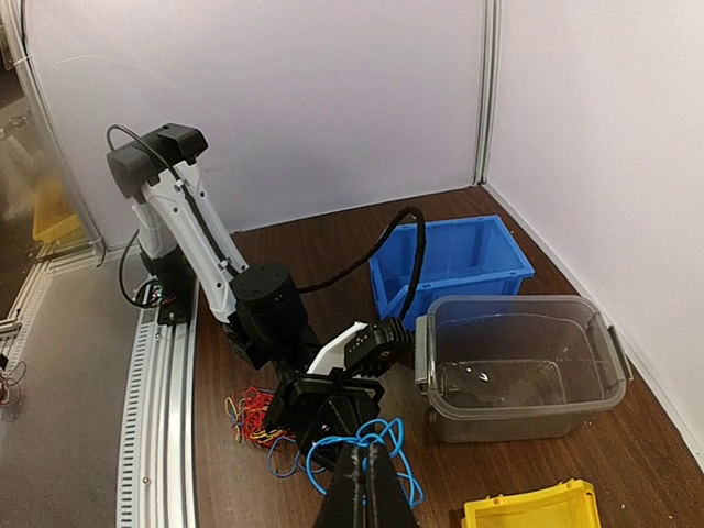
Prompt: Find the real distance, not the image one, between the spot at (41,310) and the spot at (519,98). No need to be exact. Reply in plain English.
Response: Approximately 122 cm.

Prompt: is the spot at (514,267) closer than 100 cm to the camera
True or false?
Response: true

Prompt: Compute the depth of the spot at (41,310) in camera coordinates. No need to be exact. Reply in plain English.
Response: Its depth is about 67 cm.

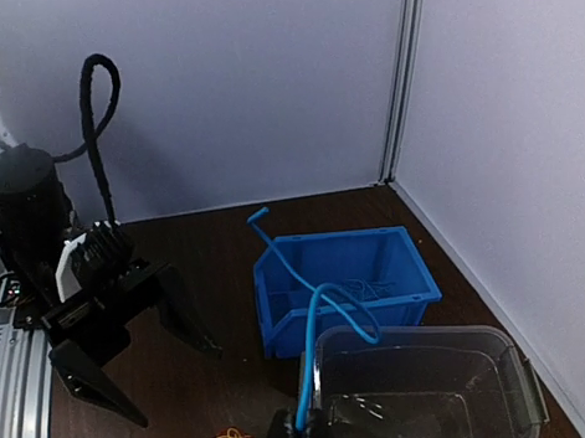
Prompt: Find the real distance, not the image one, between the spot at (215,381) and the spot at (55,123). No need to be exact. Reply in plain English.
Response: Approximately 55 cm.

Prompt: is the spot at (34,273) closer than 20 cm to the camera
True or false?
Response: false

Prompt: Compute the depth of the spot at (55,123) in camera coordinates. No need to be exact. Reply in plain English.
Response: Its depth is about 70 cm.

